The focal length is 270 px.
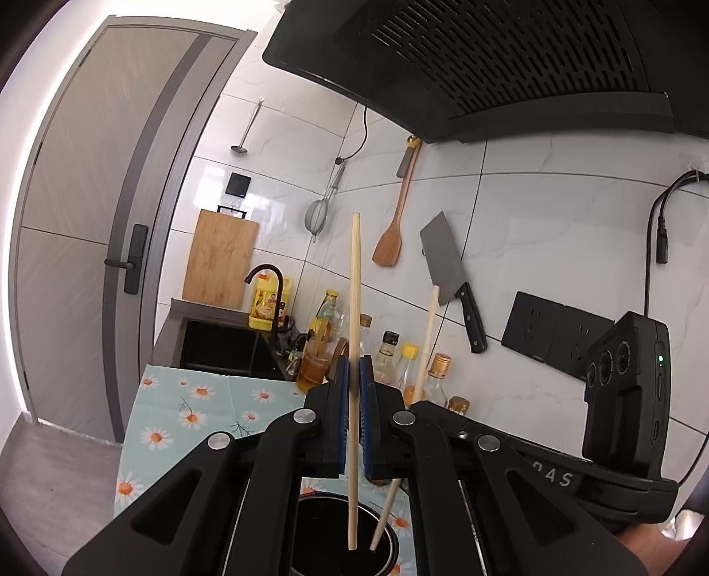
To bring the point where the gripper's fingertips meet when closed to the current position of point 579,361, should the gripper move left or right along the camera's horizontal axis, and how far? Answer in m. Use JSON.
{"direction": "right", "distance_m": 0.303}

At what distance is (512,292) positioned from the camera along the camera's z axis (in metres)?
0.393

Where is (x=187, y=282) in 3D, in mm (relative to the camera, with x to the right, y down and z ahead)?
(-662, -55, 930)

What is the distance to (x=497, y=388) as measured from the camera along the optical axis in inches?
15.03

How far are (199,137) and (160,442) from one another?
105.2 cm

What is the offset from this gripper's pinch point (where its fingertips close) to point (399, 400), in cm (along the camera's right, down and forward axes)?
(1.5, 0.2, -3.9)

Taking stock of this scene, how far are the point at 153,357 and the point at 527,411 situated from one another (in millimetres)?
828

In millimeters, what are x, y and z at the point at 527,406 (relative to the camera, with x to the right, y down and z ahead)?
(258, 166, 329)

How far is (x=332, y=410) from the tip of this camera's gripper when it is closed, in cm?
4.6

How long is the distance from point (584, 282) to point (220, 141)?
3.936 feet

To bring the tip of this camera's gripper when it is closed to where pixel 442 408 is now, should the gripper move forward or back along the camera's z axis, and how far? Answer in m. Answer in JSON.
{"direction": "forward", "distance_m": 0.021}

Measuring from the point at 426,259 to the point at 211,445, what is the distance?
545 millimetres

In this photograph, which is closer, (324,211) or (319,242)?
(324,211)

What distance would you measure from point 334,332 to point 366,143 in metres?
0.704

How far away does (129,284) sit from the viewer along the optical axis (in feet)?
2.703

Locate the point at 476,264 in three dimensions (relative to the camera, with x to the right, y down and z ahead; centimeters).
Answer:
(21.8, -5.8, 46.1)

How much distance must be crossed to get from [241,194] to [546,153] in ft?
3.337

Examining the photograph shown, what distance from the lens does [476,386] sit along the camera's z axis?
41.5 centimetres

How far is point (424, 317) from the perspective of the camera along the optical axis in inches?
21.57

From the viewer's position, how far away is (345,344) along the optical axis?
587 mm

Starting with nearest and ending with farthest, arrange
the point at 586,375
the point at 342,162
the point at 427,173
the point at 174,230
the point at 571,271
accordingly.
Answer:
the point at 586,375, the point at 571,271, the point at 427,173, the point at 174,230, the point at 342,162

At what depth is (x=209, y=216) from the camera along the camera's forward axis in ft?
3.011

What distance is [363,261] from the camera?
0.782m

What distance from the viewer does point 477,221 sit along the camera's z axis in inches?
18.58

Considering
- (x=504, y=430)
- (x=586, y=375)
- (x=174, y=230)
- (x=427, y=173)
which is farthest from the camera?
(x=174, y=230)

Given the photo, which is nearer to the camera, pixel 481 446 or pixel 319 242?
pixel 481 446

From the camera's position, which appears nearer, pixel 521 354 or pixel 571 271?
pixel 571 271
